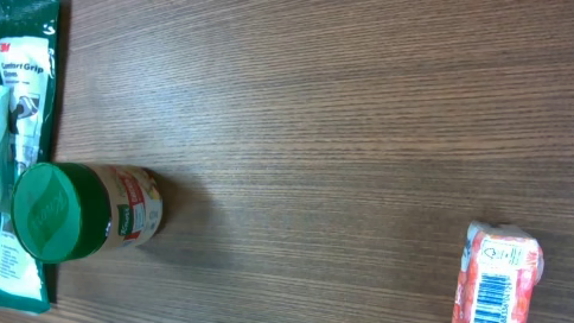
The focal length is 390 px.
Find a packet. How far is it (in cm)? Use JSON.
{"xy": [501, 263], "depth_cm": 17.5}
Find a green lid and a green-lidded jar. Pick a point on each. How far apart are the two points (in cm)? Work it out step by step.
Green lid: at (61, 203), depth ≈ 23.9 cm
Green-lidded jar: at (87, 207), depth ≈ 23.7 cm
Gap across the image ≈ 1.8 cm
Depth gap = 23.9 - 23.7 = 0.2 cm
Straight-line distance = √(gap across the image² + depth gap²) = √(1.8² + 0.2²) = 1.8 cm
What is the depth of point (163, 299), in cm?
31.9
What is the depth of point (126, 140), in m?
0.320
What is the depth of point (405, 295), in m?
0.245
